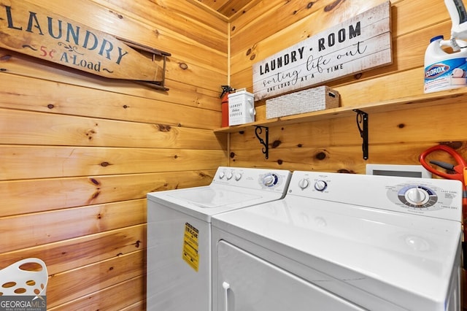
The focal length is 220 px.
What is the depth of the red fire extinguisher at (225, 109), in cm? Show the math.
Edge pixels: (228, 85), (222, 127)
Real size ≈ 33.2 cm
Size in the image = √((228 − 222)² + (127 − 85)²) = 42 px
Depth = focal length × real size / size in the image = 220 × 33.2 / 42 = 173.9 cm
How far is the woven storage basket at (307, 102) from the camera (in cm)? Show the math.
Edge pixels: (265, 108), (339, 95)
Real size ≈ 40.5 cm
Size in the image = √((339 − 265)² + (108 − 95)²) = 75 px
Depth = focal length × real size / size in the image = 220 × 40.5 / 75 = 118.8 cm
